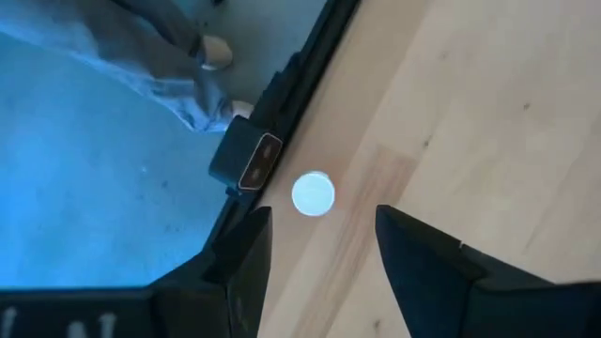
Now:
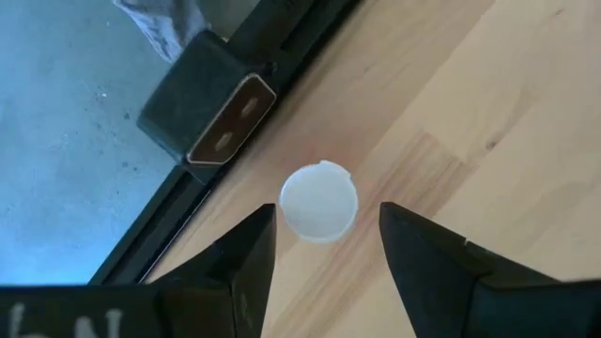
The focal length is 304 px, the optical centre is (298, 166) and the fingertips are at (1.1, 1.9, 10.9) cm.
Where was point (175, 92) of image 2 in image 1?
[226, 151]
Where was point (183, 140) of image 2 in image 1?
[235, 175]
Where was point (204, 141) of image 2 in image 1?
[246, 175]
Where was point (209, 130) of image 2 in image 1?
[248, 168]
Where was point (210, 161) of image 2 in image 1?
[251, 187]
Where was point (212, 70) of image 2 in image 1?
[244, 136]
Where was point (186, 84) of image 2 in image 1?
[231, 146]
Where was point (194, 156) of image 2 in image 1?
[242, 184]
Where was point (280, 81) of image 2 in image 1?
[283, 132]
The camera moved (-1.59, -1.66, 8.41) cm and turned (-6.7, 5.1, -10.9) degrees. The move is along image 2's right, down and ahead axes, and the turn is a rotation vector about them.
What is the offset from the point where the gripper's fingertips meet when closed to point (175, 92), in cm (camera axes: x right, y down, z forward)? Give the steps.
In image 1: (226, 151)
Lens distortion: small
With the camera's turn undone = (226, 151) rotated by (6.7, -5.1, 10.9) degrees = (203, 98)
Disparity in x = 203 - 175 = 28 px
Pixels from centre = 203 - 298 = -95 px
Depth = (focal length * move right - pixels from centre * move ahead) / disparity = (304 * (-1.59) - (-95) * 8.41) / 28 = (-483.36 - (-798.95)) / 28 = 315.59 / 28 = 11.3 cm
Right of the camera = (x - centre x) * depth / focal length = (175 - 298) * 11.3 / 304 = -4.6 cm
Down from the camera = (y - centre y) * depth / focal length = (92 - 166) * 11.3 / 304 = -2.8 cm
Offset = (right, down, depth) - fingertips = (-4.6, -2.8, 11.3) - (1.1, 1.9, 10.9) = (-5.7, -4.7, 0.4) cm
Would closing now pinch that exact spot? no
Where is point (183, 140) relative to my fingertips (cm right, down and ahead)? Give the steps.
In image 1: (235, 175)
Lens distortion: small
With the camera's turn undone = (235, 175) rotated by (6.7, -5.1, 10.9) degrees = (209, 124)
Disparity in x = 209 - 183 = 26 px
Pixels from centre = 209 - 298 = -89 px
Depth = (focal length * move right - pixels from centre * move ahead) / disparity = (304 * (-1.59) - (-89) * 8.41) / 26 = (-483.36 - (-748.49)) / 26 = 265.13 / 26 = 10.2 cm
Right of the camera = (x - centre x) * depth / focal length = (183 - 298) * 10.2 / 304 = -3.9 cm
Down from the camera = (y - centre y) * depth / focal length = (140 - 166) * 10.2 / 304 = -0.9 cm
Offset = (right, down, depth) - fingertips = (-3.9, -0.9, 10.2) - (1.1, 1.9, 10.9) = (-5.0, -2.8, -0.7) cm
Would closing now pinch that exact spot? no
